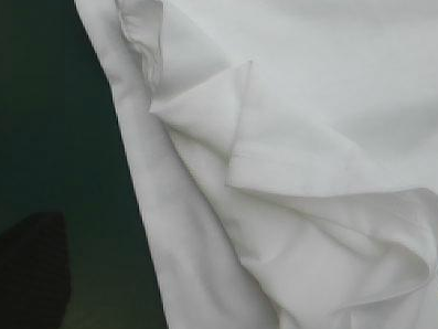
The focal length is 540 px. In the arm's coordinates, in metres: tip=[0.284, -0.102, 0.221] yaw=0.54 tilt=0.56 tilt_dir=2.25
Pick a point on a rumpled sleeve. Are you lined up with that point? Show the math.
Rumpled sleeve: at (270, 155)
Spot straight below the gripper: (283, 229)
Offset right in the image ~ -0.005 m
Offset up in the image ~ 0.034 m
Image right, in the arm's axes = (cos(yaw), sin(yaw)) = (cos(0.54), sin(0.54)) = (0.858, 0.514)
Image up, in the arm's axes = (-sin(yaw), cos(yaw)) = (-0.514, 0.858)
Move = offset right * image right + offset up * image up = -0.005 * (0.858, 0.514) + 0.034 * (-0.514, 0.858) = (-0.022, 0.027) m
New position = tip + move = (0.284, -0.102) + (-0.022, 0.027) = (0.262, -0.075) m
Length of the move = sqrt((-0.022)**2 + 0.027**2) = 0.035 m
Lined up (within 0.02 m)? 0.035 >= 0.02, so no
